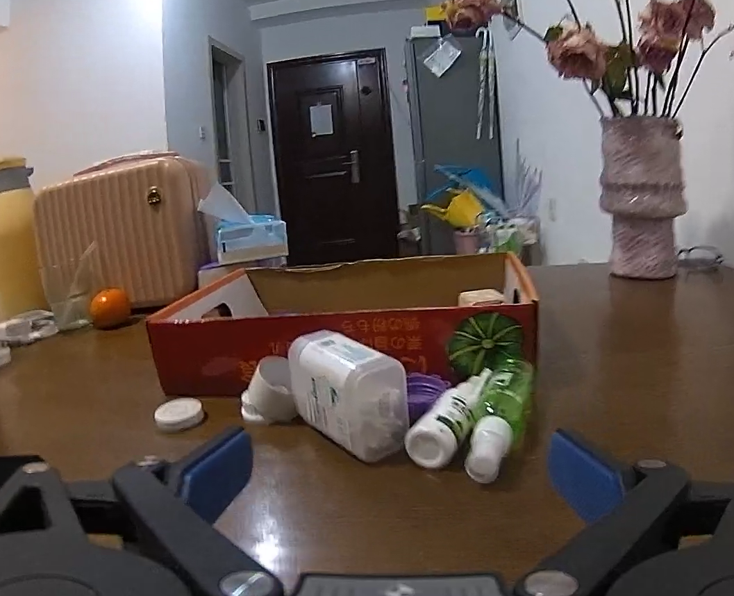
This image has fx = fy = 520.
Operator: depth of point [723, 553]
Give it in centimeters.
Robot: ~5.2 centimetres.
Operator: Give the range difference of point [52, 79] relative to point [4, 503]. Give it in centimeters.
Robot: ~265.7 centimetres.
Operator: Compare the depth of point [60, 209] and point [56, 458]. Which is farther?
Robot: Point [60, 209].
